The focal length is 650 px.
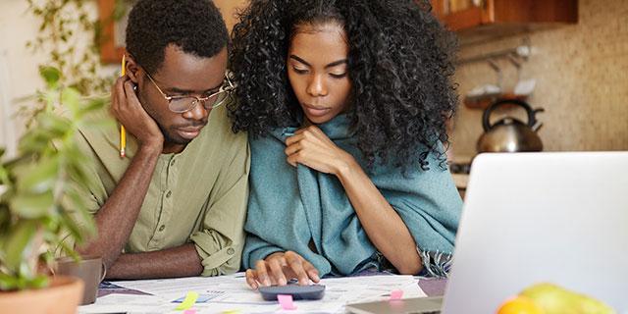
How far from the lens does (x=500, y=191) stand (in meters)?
0.72

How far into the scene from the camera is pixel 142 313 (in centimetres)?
97

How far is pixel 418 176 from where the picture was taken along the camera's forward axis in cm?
142

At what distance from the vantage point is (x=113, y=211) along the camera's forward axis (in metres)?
1.32

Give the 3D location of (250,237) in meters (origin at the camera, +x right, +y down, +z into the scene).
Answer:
(-0.14, 0.18, 1.47)

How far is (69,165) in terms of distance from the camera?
65 cm

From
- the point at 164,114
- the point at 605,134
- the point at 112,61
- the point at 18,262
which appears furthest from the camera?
the point at 112,61

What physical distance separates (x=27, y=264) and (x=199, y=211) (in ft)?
2.66

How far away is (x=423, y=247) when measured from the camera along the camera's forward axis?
1.37 metres

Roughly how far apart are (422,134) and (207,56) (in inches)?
19.3

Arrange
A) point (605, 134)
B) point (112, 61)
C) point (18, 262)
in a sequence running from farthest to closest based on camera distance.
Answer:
1. point (112, 61)
2. point (605, 134)
3. point (18, 262)

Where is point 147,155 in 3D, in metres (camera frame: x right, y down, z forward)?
(-0.35, 0.00, 1.36)

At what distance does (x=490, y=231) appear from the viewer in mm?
739

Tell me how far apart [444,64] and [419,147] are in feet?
0.76

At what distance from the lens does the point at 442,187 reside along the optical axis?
1429 millimetres

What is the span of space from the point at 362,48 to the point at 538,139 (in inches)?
64.8

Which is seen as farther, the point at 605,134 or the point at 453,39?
the point at 605,134

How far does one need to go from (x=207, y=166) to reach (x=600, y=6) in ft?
6.36

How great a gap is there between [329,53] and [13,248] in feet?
2.77

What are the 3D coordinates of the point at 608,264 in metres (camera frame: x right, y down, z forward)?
(0.37, 0.13, 0.81)

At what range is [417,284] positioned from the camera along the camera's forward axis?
1.20 metres

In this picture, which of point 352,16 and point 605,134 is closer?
point 352,16
